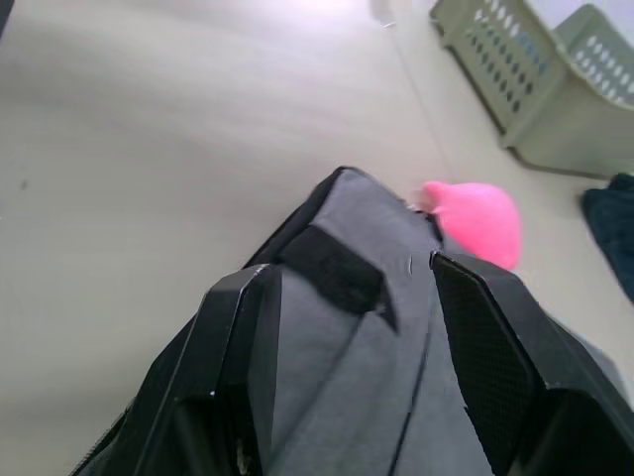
<question>Identify whichever of point [441, 16] and point [555, 73] lies farther from the camera.
[A] point [555, 73]
[B] point [441, 16]</question>
<answer>[B]</answer>
<question>Identify whichever of point [497, 248] and point [574, 216] lies farther from the camera.
[A] point [574, 216]
[B] point [497, 248]</question>
<answer>[A]</answer>
<question>Identify whichever of point [590, 193] and point [225, 330] lies farther from the camera.
[A] point [225, 330]
[B] point [590, 193]</question>
<answer>[B]</answer>
